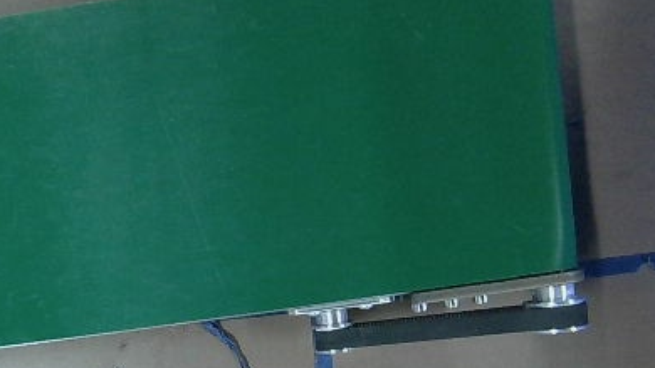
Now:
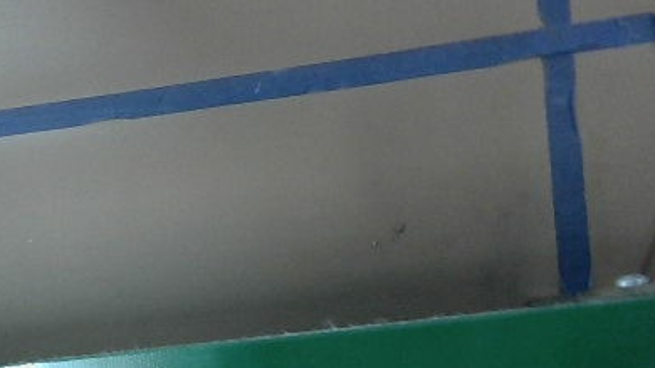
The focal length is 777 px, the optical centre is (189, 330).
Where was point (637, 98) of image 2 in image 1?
out of view
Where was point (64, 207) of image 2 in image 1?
out of view
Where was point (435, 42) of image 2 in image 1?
out of view
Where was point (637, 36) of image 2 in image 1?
out of view
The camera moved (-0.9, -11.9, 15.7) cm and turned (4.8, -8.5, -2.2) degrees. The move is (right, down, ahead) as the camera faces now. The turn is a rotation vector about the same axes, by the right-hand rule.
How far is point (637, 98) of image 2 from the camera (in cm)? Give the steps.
Same point in image 1: out of view, so can't triangulate
Depth by eye ≈ 25.5 cm
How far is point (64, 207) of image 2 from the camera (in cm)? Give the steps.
Same point in image 1: out of view, so can't triangulate
Depth by eye ≈ 29.4 cm
